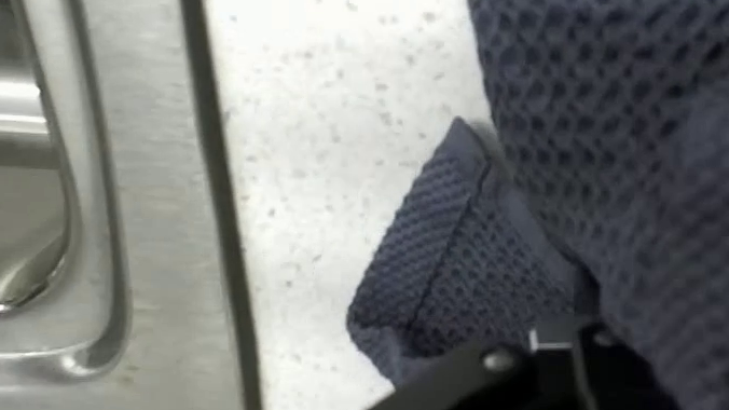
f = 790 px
(1) the depth at the grey cloth @ (649, 24) in millimetres?
Solution: Roughly 119 millimeters from the viewpoint.
(2) pixel (192, 97) further than 85 millimeters from cam
(yes/no)
Solution: Yes.
(3) Less than 50 millimeters between the lens and pixel (427, 376)? (yes/no)
Solution: No.
(4) Give me the depth of pixel (318, 324). Answer in millimetres.
Solution: Close to 241 millimeters.
(5) How long would a straight line from pixel (427, 376) to the grey cloth @ (649, 24) be in millimetres?
Solution: They're about 64 millimeters apart.
(6) I'm trying to figure out how much farther back pixel (244, 50) is than pixel (645, 399). Any idea in millimetres?
Solution: I'd say 104 millimeters.
